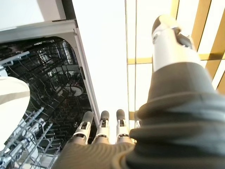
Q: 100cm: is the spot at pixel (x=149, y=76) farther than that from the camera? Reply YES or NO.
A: NO
